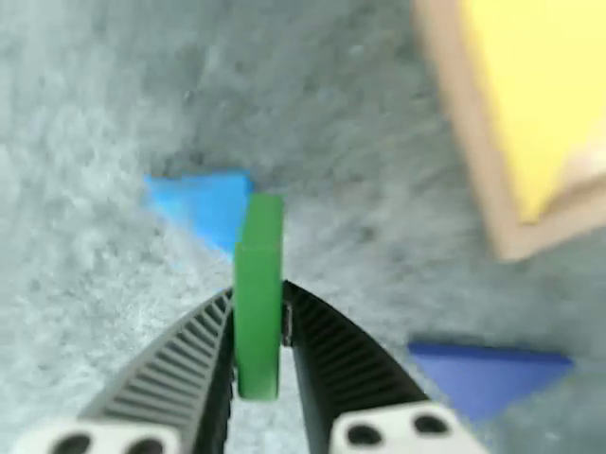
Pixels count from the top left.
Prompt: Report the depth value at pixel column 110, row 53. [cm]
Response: It's about 13 cm away.

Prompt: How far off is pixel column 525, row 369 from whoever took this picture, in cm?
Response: About 17 cm.

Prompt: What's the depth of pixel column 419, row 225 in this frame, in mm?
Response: Somewhere near 144 mm.

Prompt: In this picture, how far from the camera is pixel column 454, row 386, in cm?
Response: 17 cm, roughly.

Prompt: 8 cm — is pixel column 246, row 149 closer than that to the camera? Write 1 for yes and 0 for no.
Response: 0

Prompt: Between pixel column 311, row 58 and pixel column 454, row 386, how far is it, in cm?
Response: Around 13 cm.

